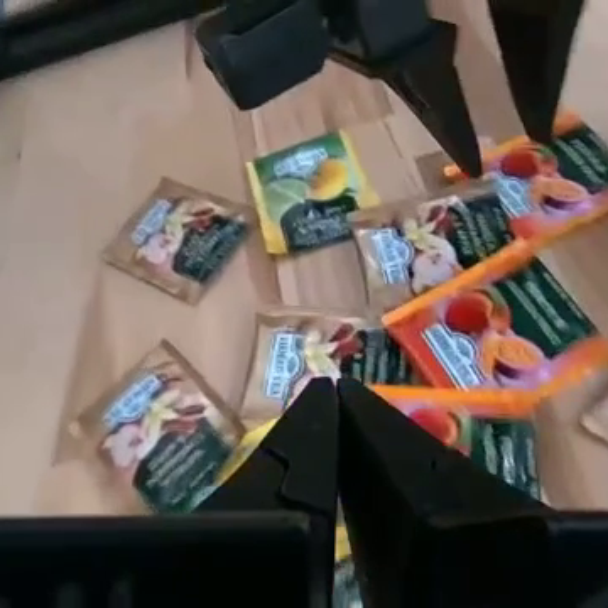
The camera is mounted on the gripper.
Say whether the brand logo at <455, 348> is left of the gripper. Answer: no
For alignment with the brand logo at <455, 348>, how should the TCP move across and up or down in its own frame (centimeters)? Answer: The in-plane displacement from the gripper axis to the brand logo at <455, 348> amounts to 6.1 centimeters right and 4.7 centimeters down.
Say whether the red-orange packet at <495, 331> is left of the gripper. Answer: no
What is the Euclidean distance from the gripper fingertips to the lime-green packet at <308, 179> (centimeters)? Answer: It measures 22.2 centimeters.
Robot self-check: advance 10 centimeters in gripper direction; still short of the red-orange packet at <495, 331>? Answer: yes
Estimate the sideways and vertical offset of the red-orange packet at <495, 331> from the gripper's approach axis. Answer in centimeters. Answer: It's 7.9 centimeters right and 4.0 centimeters down in the gripper's frame.
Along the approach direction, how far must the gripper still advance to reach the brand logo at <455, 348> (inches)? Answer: That'd be 4.8 inches.
